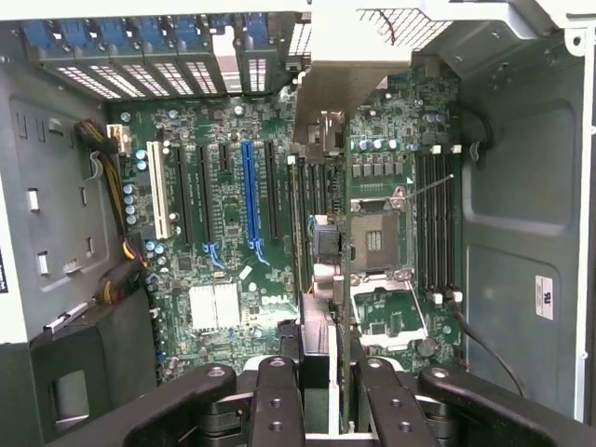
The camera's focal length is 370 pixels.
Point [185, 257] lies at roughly 13 inches from the camera.
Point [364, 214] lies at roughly 14 inches from the camera.
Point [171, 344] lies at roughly 14 inches from the camera.
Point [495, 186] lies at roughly 12 inches from the camera.
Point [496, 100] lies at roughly 12 inches from the camera.
